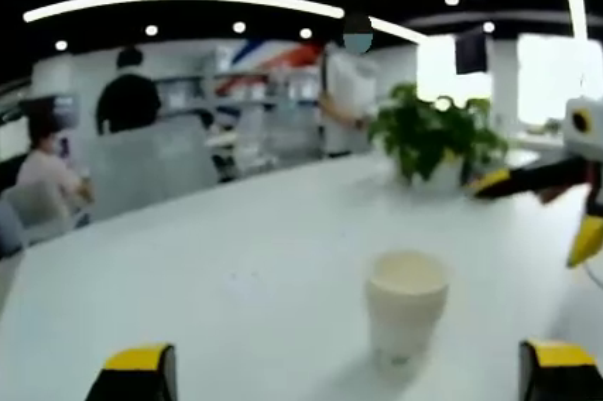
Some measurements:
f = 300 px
Operator: Need the closer of the potted green plant and the white paper cup to the camera.
Robot: The white paper cup
Operator: What's the range from the camera to the long white table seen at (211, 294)?
Robot: 40.3 cm
Operator: Give me the direct distance from the potted green plant seen at (434, 137) to the white paper cup seen at (404, 302).
Robot: 57.7 cm
